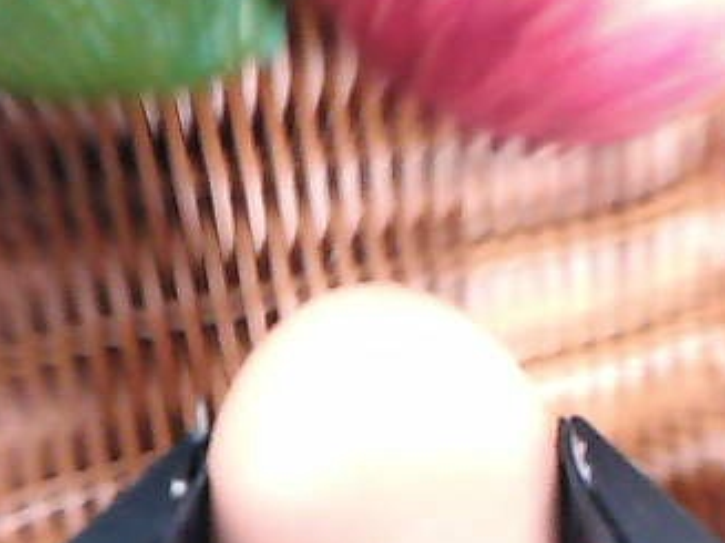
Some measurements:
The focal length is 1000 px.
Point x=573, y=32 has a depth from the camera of 10.2 centimeters.
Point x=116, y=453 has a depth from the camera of 17.3 centimeters.
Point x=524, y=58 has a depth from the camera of 10.6 centimeters.
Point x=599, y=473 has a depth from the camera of 11.0 centimeters.
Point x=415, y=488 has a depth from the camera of 10.7 centimeters.
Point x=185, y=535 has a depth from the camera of 10.3 centimeters.
